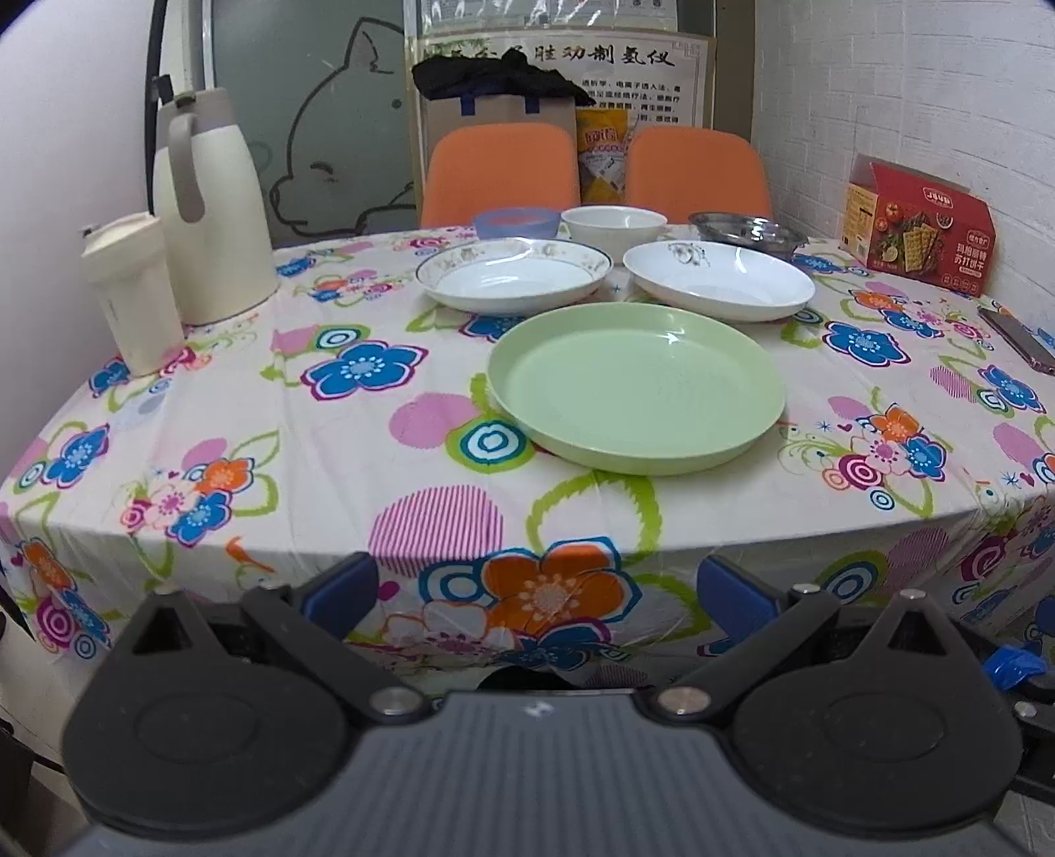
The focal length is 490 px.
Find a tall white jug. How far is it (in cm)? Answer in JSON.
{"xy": [206, 188], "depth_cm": 34.6}
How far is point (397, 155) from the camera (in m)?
1.37
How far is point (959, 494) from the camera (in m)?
0.21
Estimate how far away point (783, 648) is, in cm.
7.0
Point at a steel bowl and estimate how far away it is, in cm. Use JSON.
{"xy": [738, 224], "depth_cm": 53.0}
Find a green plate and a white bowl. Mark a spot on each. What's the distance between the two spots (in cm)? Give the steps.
Green plate: pixel (620, 388), depth ~ 29.6 cm
White bowl: pixel (613, 230), depth ~ 44.8 cm
Difference across the image ~ 17.5 cm
Depth difference = 44.8 - 29.6 = 15.2 cm
Total distance = sqrt(difference across the image**2 + depth difference**2) = sqrt(17.5**2 + 15.2**2) = 23.2 cm
